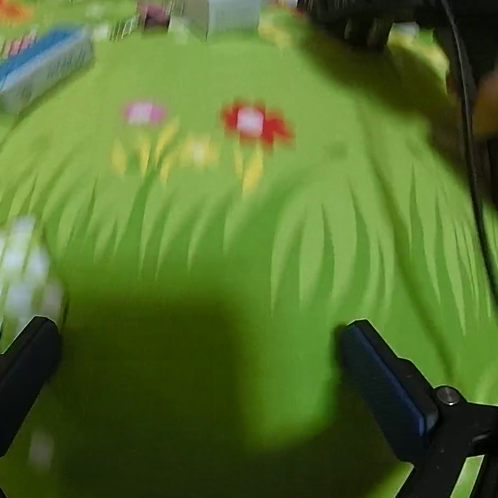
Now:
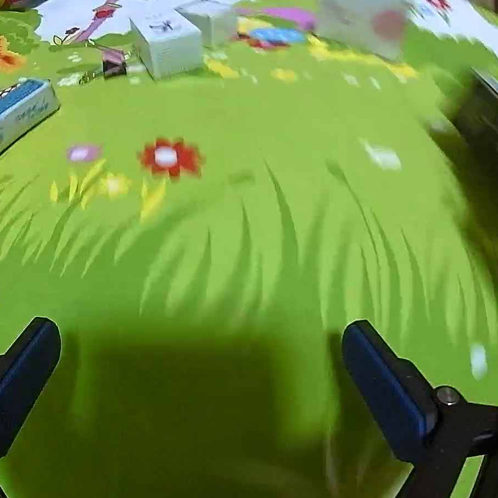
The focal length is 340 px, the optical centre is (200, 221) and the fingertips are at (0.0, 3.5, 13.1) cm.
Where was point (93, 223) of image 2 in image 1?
[184, 199]
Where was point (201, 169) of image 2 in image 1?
[294, 138]
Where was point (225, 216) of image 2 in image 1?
[334, 192]
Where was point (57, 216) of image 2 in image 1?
[132, 190]
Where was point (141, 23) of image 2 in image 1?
out of view
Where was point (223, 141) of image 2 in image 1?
[306, 108]
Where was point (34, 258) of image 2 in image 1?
[114, 244]
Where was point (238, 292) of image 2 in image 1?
[362, 280]
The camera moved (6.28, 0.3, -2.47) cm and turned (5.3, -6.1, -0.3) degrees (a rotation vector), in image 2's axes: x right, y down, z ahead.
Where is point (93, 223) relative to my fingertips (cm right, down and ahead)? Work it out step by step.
Same point in image 1: (184, 199)
Lens distortion: small
Without the rotation = (184, 199) rotated by (-5.3, 6.1, 0.3) degrees = (220, 231)
Shift in x = 220 - 93 = 127 px
Pixels from centre = 220 - 200 = 20 px
Depth = (focal length * move right - pixels from centre * move ahead) / shift = (340 * 6.28 - 20 * (-2.47)) / 127 = (2135.2 - (-49.4)) / 127 = 2184.6 / 127 = 17.2 cm
Right of the camera ≈ -5.7 cm
Down from the camera ≈ 0.1 cm
Offset = (right, down, depth) - fingertips = (-5.7, 0.1, 17.2) - (0.0, 3.5, 13.1) = (-5.7, -3.4, 4.1) cm
Would closing now pinch that exact spot? no
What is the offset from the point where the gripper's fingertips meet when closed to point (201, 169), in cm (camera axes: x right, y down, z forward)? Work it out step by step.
Same point in image 1: (294, 138)
Lens distortion: small
Without the rotation = (294, 138) rotated by (-5.3, 6.1, 0.3) degrees = (333, 169)
Shift in x = 333 - 201 = 132 px
Pixels from centre = 333 - 200 = 133 px
Depth = (focal length * move right - pixels from centre * move ahead) / shift = (340 * 6.28 - 133 * (-2.47)) / 132 = (2135.2 - (-328.51)) / 132 = 2463.71 / 132 = 18.7 cm
Right of the camera = (x - centre x) * depth / focal length = (201 - 200) * 18.7 / 340 = 0.1 cm
Down from the camera = (y - centre y) * depth / focal length = (169 - 221) * 18.7 / 340 = -2.9 cm
Offset = (right, down, depth) - fingertips = (0.1, -2.9, 18.7) - (0.0, 3.5, 13.1) = (0.1, -6.4, 5.6) cm
Would closing now pinch that exact spot? no
